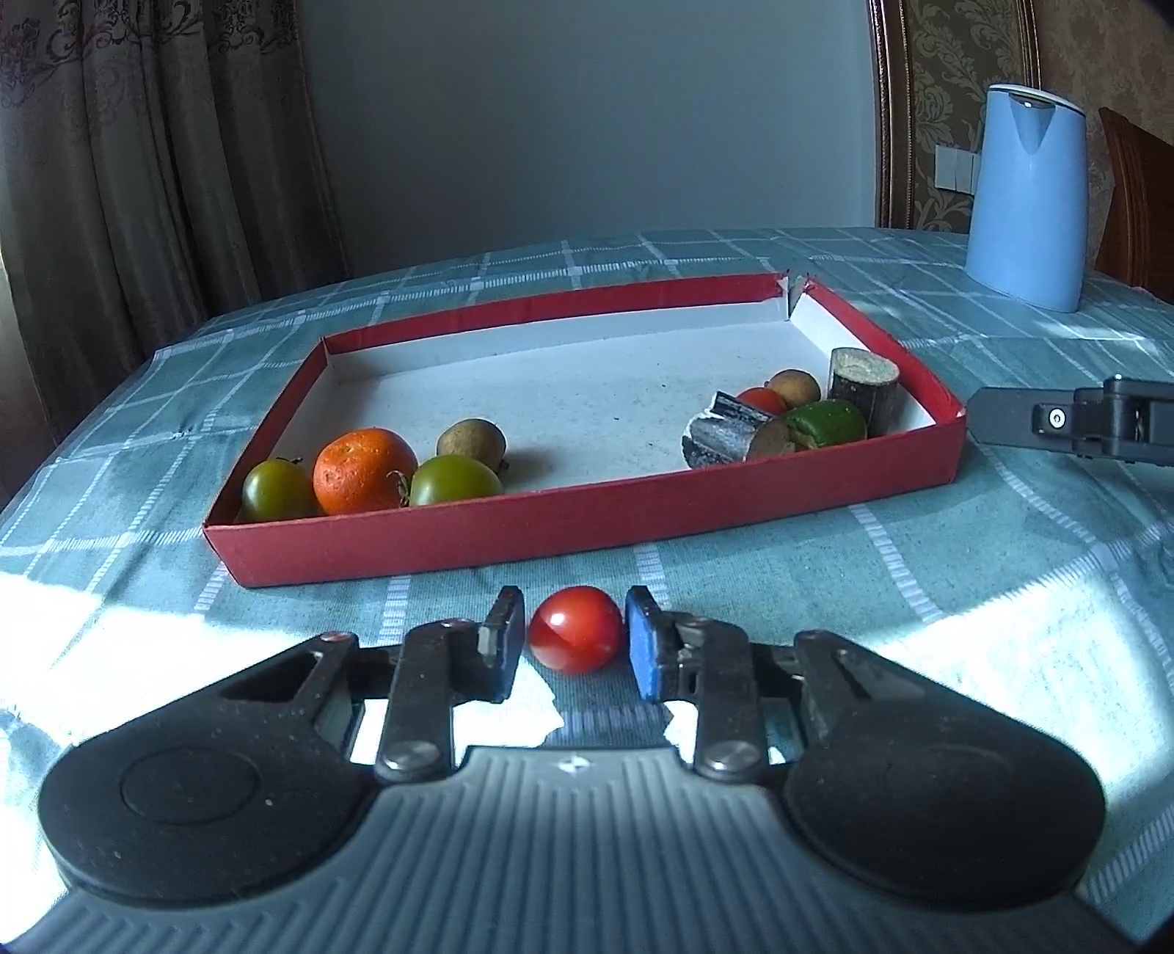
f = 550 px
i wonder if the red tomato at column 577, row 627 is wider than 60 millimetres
No.
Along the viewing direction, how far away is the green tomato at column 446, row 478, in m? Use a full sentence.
From the lens, the green tomato at column 446, row 478 is about 0.19 metres away.
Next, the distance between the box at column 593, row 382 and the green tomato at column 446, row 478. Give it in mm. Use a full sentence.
distance from the box at column 593, row 382 to the green tomato at column 446, row 478 is roughly 130 millimetres
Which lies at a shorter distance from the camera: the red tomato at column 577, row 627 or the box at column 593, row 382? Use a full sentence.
The red tomato at column 577, row 627 and the box at column 593, row 382 differ in depth, and the closer of them is the red tomato.
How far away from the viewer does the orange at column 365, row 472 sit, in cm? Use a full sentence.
The distance between the lens and the orange at column 365, row 472 is 20 centimetres.
